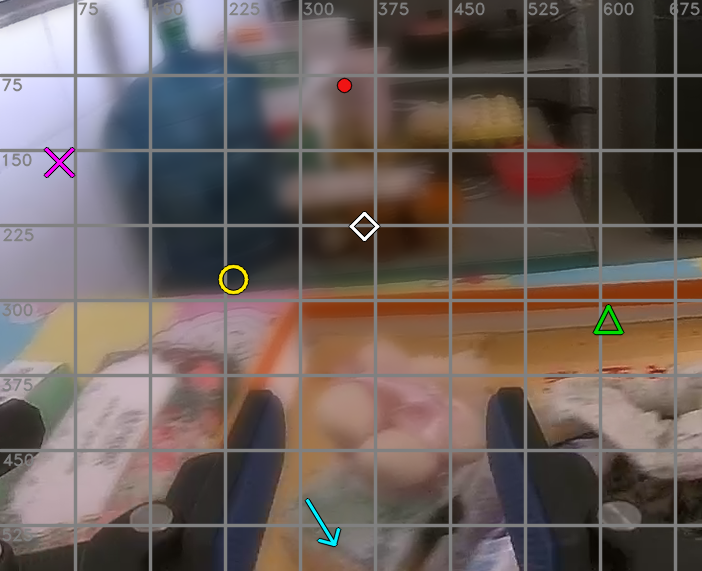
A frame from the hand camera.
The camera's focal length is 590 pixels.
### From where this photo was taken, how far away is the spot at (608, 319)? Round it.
12in

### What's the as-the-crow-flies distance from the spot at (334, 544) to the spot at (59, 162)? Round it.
32in

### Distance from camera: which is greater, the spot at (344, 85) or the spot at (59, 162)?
The spot at (344, 85)

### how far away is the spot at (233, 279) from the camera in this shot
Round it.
42in

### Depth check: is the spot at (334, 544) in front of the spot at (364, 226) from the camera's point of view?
Yes

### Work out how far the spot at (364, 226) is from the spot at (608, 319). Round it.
28in

